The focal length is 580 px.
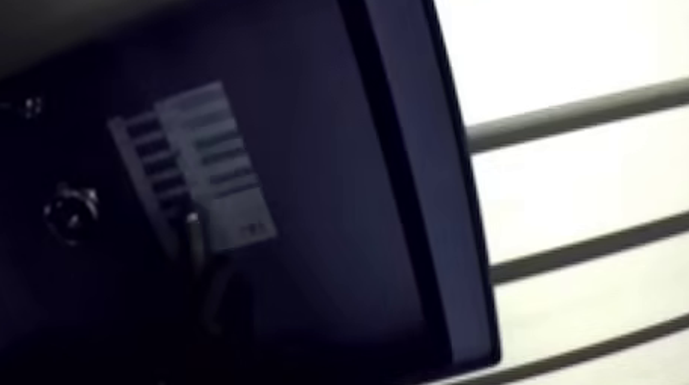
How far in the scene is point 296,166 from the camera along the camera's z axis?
0.164 metres

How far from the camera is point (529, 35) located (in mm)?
158

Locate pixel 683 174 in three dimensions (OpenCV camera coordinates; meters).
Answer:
(0.120, -0.008, 0.179)

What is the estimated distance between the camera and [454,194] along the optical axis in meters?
0.145

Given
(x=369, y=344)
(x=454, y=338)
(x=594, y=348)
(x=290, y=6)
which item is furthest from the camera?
(x=594, y=348)

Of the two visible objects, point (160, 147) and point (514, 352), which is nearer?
point (160, 147)

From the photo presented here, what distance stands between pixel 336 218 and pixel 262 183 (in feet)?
0.079

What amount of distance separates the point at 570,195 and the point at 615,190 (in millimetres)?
17

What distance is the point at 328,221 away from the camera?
6.76 inches

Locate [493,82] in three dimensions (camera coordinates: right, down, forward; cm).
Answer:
(4.4, -3.2, 16.3)

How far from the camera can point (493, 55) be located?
0.160 meters

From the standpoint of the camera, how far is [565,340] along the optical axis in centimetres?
20.7

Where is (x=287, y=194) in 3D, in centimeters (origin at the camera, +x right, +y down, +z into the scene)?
(-1.6, 0.0, 16.7)

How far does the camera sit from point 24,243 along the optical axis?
16.9 cm

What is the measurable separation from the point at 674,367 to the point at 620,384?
2.8 centimetres

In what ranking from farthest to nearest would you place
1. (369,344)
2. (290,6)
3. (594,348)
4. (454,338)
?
(594,348) > (369,344) > (454,338) > (290,6)

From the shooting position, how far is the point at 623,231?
194mm

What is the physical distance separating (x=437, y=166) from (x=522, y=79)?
0.149 ft

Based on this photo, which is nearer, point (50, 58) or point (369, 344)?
point (50, 58)

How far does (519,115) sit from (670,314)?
0.111 metres

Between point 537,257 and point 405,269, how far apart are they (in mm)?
51

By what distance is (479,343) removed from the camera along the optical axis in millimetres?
166
